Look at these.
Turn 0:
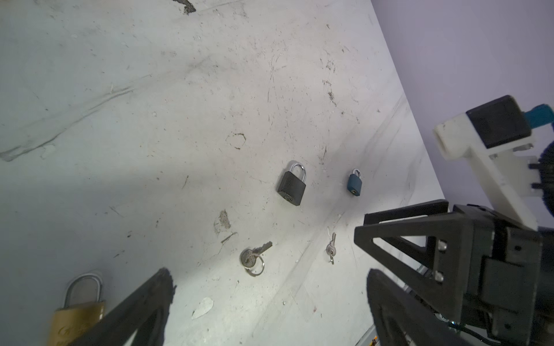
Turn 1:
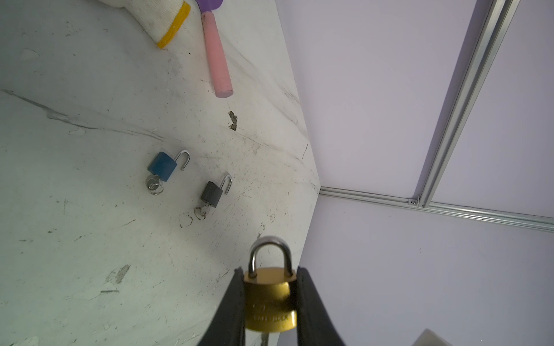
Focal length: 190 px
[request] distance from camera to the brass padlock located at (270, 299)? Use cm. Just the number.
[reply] 7
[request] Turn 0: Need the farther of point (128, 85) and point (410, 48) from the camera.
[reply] point (410, 48)
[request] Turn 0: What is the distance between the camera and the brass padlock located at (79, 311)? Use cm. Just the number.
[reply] 12
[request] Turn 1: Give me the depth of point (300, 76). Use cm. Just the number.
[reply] 55
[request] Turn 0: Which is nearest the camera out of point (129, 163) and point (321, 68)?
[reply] point (129, 163)
